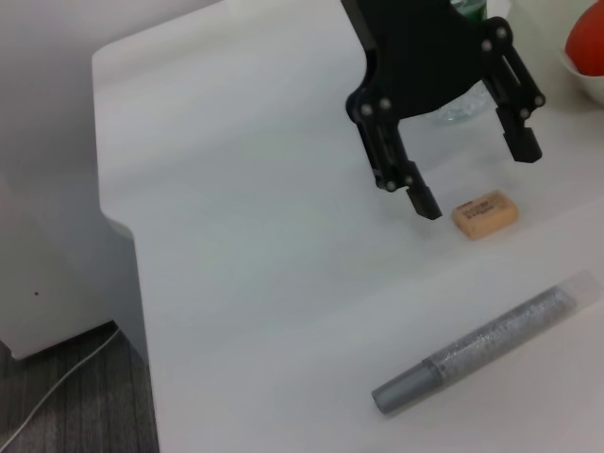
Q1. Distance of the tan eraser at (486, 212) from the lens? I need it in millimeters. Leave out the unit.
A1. 344

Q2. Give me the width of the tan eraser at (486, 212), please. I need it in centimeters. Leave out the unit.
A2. 2.4

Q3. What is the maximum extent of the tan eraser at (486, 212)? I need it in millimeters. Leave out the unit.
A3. 35

